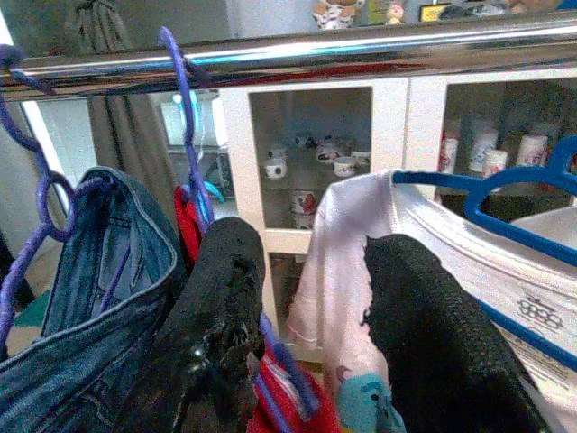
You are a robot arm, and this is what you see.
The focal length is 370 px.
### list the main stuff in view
metal rail, hangers, denim garment, red cloth, white garment, pink cloth, glass-door cabinet, cups, curtain, gripper fingers

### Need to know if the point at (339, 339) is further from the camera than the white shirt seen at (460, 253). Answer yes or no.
yes

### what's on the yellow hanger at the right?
The hanger at the right is blue, not yellow, and it holds a white garment.

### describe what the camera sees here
Two dark gripper fingers reach toward clothes hanging from a shiny metal rail, with a white glass-door cabinet and a curtain behind.

